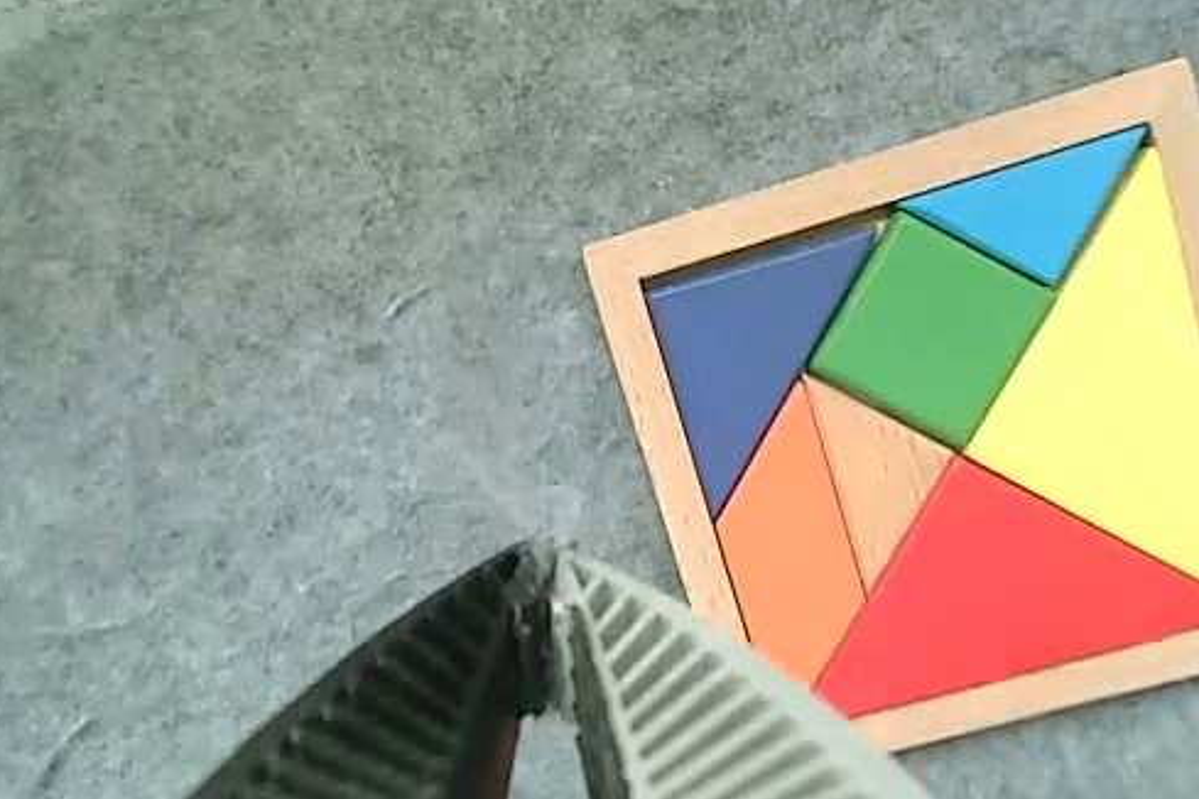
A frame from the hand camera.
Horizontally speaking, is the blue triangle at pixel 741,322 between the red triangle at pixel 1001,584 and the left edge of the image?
yes
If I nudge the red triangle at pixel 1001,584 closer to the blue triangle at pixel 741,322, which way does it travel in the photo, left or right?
left
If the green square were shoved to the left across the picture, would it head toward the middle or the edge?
the middle
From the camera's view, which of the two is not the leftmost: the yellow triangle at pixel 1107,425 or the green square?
the yellow triangle
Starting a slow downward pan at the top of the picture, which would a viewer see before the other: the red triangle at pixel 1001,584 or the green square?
the green square
